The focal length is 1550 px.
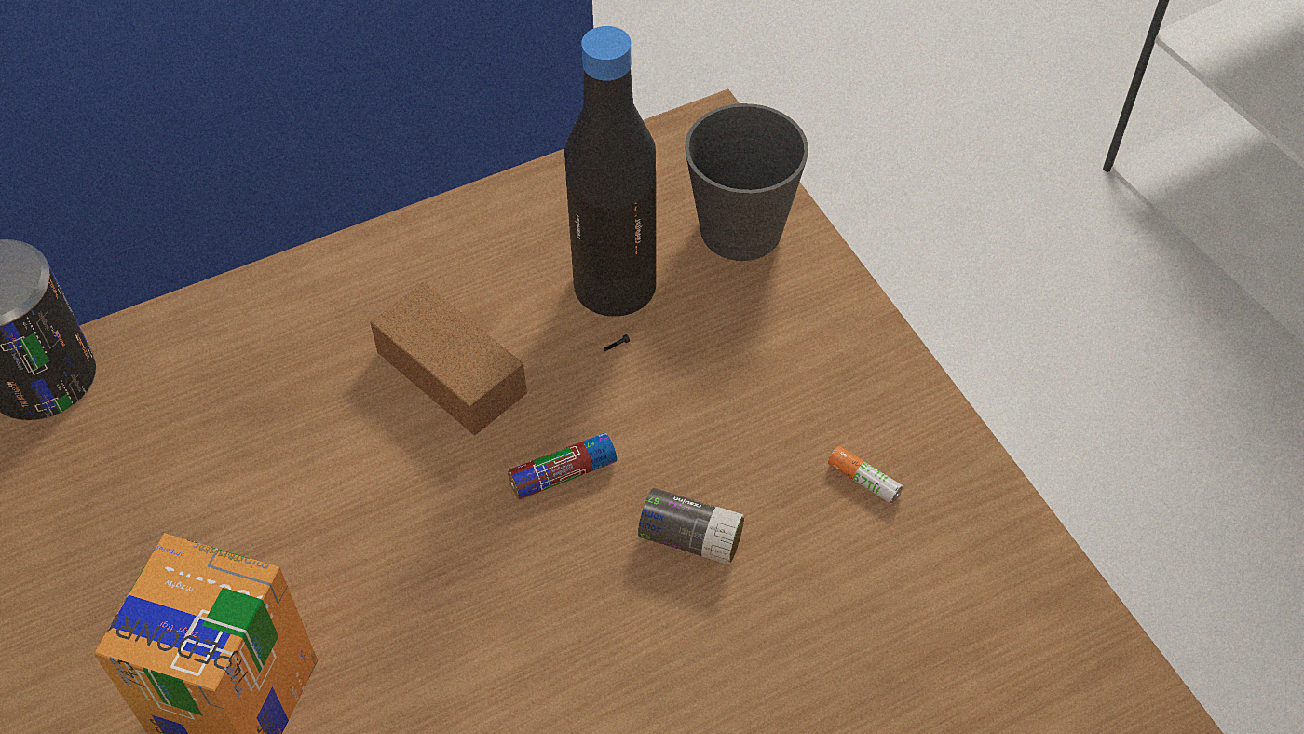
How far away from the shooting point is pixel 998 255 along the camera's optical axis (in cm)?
200.0

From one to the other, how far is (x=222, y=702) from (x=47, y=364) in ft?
1.028

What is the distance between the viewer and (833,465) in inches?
40.29

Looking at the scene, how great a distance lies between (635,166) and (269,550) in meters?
0.341

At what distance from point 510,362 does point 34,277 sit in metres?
0.308

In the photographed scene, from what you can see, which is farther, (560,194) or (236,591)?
(560,194)

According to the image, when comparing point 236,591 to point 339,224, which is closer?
point 236,591

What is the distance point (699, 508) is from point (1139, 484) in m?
0.979

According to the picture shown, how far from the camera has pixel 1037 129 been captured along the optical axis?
2134 mm

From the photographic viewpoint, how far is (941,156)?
6.900 ft

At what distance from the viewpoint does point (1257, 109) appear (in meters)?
1.817

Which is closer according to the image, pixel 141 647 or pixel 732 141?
pixel 141 647

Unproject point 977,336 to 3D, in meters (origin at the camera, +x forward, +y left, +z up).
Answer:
(1.922, -0.404, 0.038)

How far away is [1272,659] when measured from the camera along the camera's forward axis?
5.462ft

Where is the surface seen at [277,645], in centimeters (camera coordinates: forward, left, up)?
(87.9, 21.3, -15.8)

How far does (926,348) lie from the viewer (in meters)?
1.089

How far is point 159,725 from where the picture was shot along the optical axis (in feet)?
2.914
